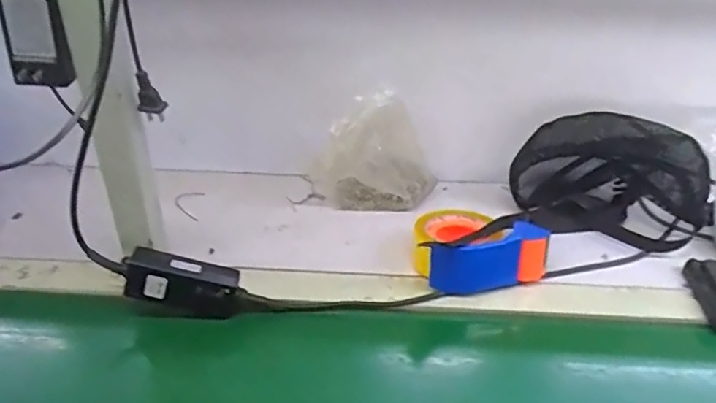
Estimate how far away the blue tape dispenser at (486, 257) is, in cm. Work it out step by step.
Endpoints: (426, 275), (548, 245)
True span ≈ 15.3 cm
Span in pixels = √((548 - 426)² + (275 - 245)²) = 126 px
Focal length ≈ 560 px
Distance = focal length × true span / span in pixels = 560 × 15.3 / 126 = 68.0 cm
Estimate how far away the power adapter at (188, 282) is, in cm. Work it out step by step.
Endpoints: (125, 275), (239, 303)
True span ≈ 12.8 cm
Span in pixels = √((239 - 125)² + (303 - 275)²) = 117 px
Distance = focal length × true span / span in pixels = 560 × 12.8 / 117 = 61.3 cm
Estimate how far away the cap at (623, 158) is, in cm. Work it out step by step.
Endpoints: (509, 169), (713, 209)
True span ≈ 29.4 cm
Span in pixels = √((713 - 509)² + (209 - 169)²) = 208 px
Distance = focal length × true span / span in pixels = 560 × 29.4 / 208 = 79.2 cm
